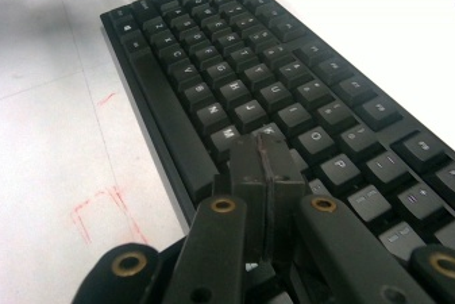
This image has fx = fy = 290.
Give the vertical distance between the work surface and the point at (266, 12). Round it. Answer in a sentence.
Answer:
It's 0.02 m up.
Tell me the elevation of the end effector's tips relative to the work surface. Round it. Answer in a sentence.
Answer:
The tips are 0.05 m up.
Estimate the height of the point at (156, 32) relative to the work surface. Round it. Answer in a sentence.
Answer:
Its height is 0.02 m.
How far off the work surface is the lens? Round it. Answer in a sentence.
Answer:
The camera is at 0.14 m.
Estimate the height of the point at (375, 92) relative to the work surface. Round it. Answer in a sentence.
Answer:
It's 0.02 m up.
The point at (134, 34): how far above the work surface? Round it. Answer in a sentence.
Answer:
Its height is 0.02 m.
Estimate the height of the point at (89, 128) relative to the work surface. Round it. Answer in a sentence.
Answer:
It's 0.00 m up.
